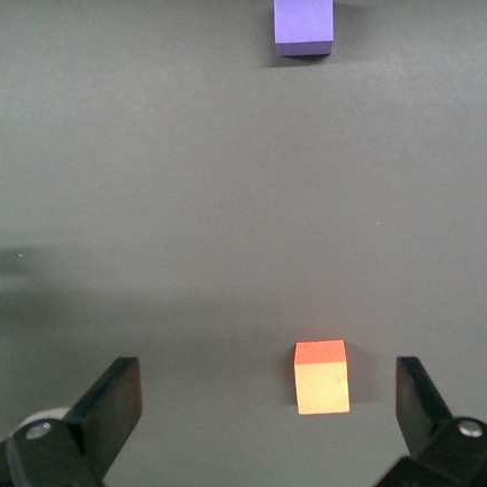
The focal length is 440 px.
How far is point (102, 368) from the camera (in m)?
0.582
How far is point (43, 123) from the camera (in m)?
0.542
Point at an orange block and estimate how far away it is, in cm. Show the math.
Pixel: (321, 365)
Opposite edges: (318, 342), (324, 413)
Size in the image = √((324 − 318)² + (413 − 342)²) = 71 px
Actual size ≈ 8.2 cm
Distance = focal length × actual size ÷ size in the image = 440 × 8.2 ÷ 71 = 50.8 cm
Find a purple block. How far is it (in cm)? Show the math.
Pixel: (303, 5)
Opposite edges: (274, 18), (333, 18)
Size in the image = 333 − 274 = 59 px
Actual size ≈ 6.1 cm
Distance = focal length × actual size ÷ size in the image = 440 × 6.1 ÷ 59 = 45.5 cm
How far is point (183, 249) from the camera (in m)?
0.553
